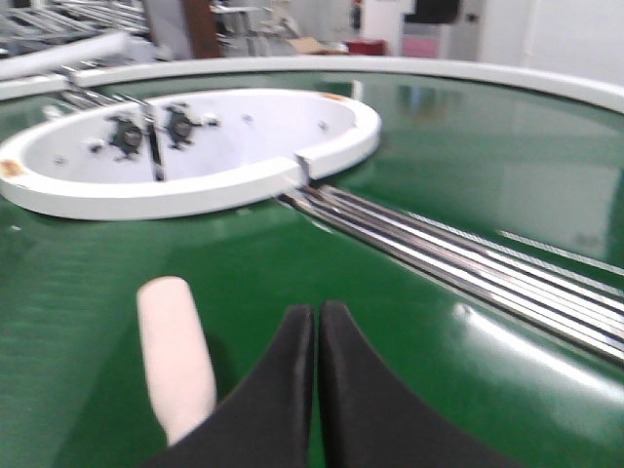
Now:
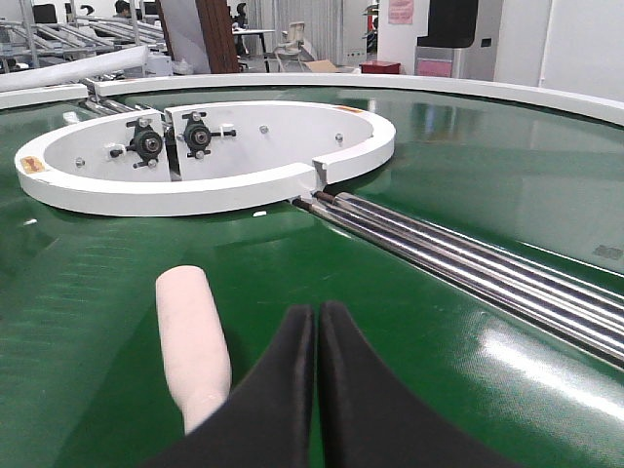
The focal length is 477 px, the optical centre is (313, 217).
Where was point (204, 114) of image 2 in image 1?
[185, 105]
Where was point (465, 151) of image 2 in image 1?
[449, 138]
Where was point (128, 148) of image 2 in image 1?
[108, 143]
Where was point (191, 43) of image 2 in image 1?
[172, 27]
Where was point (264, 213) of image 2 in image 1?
[248, 210]
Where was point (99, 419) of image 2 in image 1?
[87, 436]
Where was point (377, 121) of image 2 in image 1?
[361, 109]
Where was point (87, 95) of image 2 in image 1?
[65, 86]
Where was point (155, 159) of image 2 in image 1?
[136, 152]
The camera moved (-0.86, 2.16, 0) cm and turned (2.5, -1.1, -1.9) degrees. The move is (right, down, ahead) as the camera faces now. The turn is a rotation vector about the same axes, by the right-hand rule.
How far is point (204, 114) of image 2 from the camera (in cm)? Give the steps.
Match in image 1: (185, 105)
Lens distortion: small
Without the rotation = (185, 105) rotated by (-2.5, 1.1, 1.9) degrees = (199, 123)
Shift in y = 123 - 114 = 9 px, too small to triangulate
Estimated depth ≈ 110.1 cm
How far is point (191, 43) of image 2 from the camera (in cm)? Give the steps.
Match in image 1: (172, 27)
Lens distortion: small
Without the rotation = (172, 27) rotated by (-2.5, 1.1, 1.9) degrees = (190, 47)
Shift in y = 47 - 43 = 4 px, too small to triangulate
Estimated depth ≈ 209.8 cm
